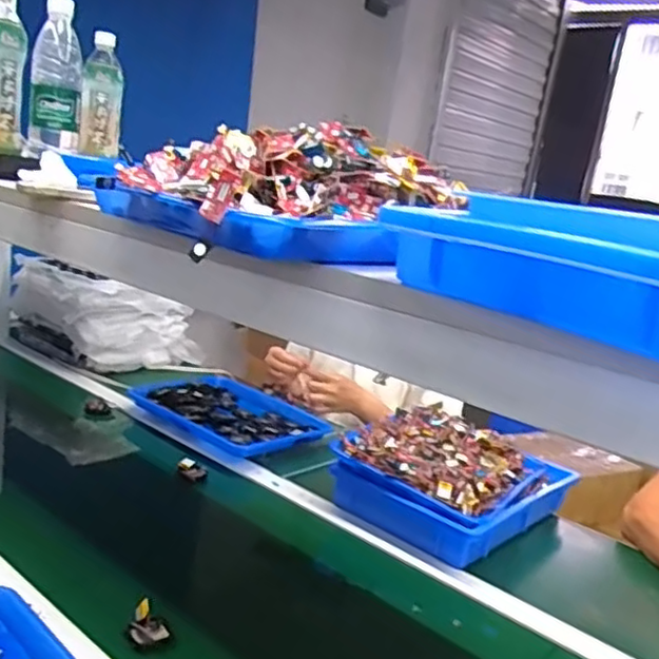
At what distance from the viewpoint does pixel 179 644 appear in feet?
2.19

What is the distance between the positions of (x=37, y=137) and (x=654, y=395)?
81.1cm

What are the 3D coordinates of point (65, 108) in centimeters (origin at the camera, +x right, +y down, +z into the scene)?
(-33.4, -28.0, 87.9)

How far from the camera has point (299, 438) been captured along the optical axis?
45.55 inches

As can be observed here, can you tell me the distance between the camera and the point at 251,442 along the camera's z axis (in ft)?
3.68

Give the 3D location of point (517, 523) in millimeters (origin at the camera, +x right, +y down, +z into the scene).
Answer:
(261, 271, 980)

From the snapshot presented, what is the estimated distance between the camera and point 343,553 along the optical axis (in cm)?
98.1

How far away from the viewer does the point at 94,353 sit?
138.3cm

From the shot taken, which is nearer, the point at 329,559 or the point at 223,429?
the point at 329,559

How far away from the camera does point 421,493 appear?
3.014ft

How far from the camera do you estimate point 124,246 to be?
57.4 centimetres

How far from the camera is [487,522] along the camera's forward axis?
0.89 m

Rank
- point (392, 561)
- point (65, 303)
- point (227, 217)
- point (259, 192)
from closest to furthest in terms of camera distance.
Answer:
point (227, 217)
point (259, 192)
point (392, 561)
point (65, 303)

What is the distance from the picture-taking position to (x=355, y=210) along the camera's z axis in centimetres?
47.6

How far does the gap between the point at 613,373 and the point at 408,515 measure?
2.076ft

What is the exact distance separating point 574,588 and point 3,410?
4.173 feet

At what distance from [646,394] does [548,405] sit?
47mm

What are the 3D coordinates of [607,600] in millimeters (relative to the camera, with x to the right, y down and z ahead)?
(370, 362, 940)

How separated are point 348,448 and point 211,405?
1.186 feet

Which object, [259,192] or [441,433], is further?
[441,433]

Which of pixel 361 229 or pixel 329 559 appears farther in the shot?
pixel 329 559

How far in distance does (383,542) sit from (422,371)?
24.67 inches

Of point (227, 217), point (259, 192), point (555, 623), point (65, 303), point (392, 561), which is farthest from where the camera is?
point (65, 303)
